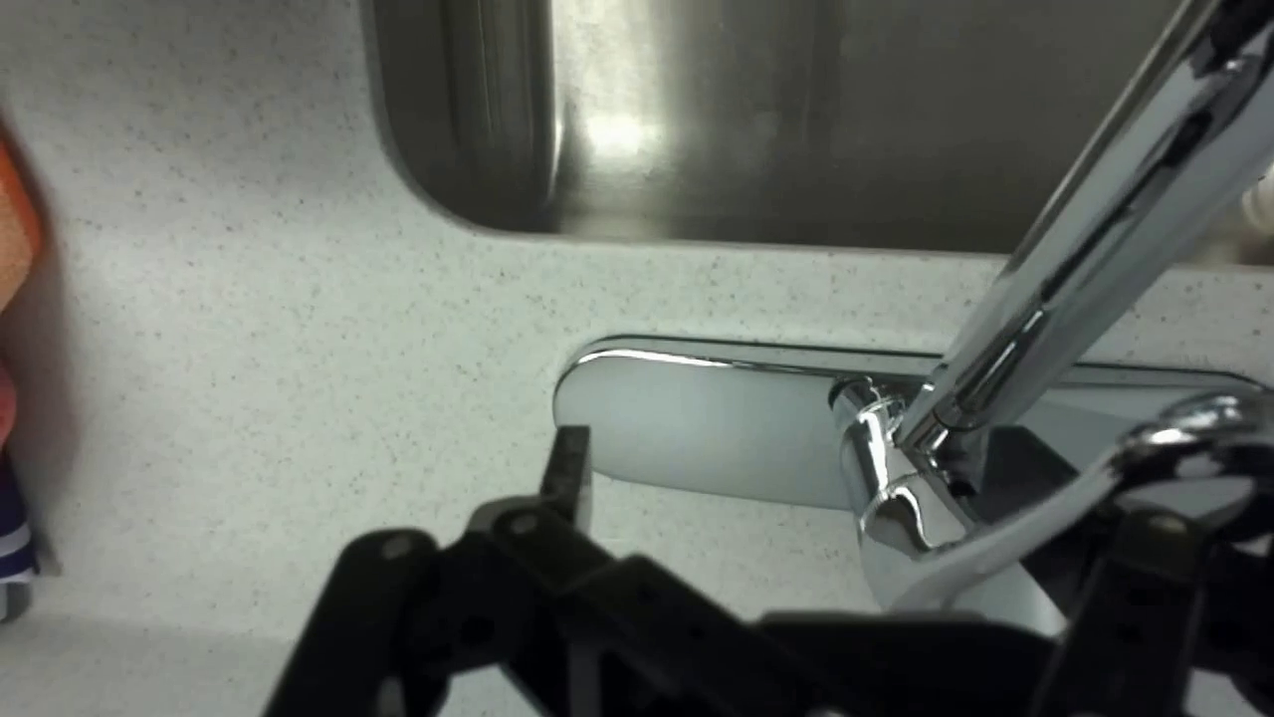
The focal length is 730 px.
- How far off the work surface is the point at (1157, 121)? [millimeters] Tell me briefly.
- It's 115mm up.
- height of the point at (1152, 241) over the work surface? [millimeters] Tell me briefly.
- It's 107mm up.
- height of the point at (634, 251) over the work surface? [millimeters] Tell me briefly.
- It's 0mm up.
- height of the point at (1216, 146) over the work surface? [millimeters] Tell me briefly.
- It's 117mm up.
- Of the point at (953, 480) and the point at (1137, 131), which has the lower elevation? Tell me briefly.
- The point at (953, 480) is lower.
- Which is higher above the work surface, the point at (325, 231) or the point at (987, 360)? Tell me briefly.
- The point at (987, 360) is higher.
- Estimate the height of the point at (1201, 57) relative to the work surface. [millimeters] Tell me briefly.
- Its height is 120mm.
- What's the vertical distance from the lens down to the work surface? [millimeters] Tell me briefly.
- The camera is at 247mm.
